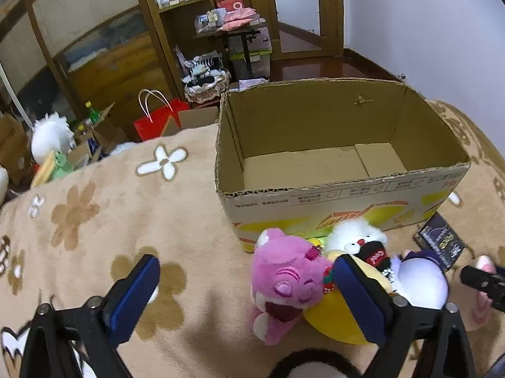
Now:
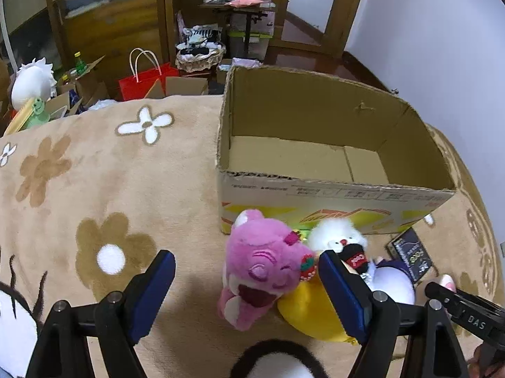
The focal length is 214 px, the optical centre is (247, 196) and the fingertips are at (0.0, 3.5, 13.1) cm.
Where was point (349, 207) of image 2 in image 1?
[360, 206]
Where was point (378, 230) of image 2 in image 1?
[403, 222]
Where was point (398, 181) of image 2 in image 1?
[411, 167]
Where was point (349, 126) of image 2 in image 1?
[355, 124]
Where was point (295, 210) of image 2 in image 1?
[307, 219]
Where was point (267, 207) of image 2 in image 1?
[278, 220]
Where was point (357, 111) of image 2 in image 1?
[357, 106]
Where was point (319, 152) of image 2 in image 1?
[332, 156]
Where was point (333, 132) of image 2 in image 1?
[341, 133]
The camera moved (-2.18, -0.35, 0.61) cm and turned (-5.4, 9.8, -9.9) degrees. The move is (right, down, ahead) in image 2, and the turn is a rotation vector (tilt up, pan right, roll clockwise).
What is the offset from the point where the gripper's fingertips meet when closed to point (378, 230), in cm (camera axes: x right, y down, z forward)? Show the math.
In image 1: (403, 222)
Lens distortion: too large to triangulate
Depth: about 22.0 cm
Right of the camera: about 15.8 cm
Down from the camera: about 4.1 cm
From the fingertips = (right, down, depth) - fingertips = (15.8, 4.1, 22.0) - (0.0, 3.5, 13.1) = (15.8, 0.6, 8.9) cm
If I closed now, would that point be between the fingertips? no
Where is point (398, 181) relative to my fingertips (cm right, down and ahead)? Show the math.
In image 1: (411, 167)
Lens distortion: too large to triangulate
Depth: about 24.4 cm
Right of the camera: about 21.2 cm
Down from the camera: about -2.1 cm
From the fingertips = (right, down, depth) - fingertips = (21.2, -2.1, 24.4) - (0.0, 3.5, 13.1) = (21.2, -5.6, 11.3) cm
If I closed now, would that point be between the fingertips? no
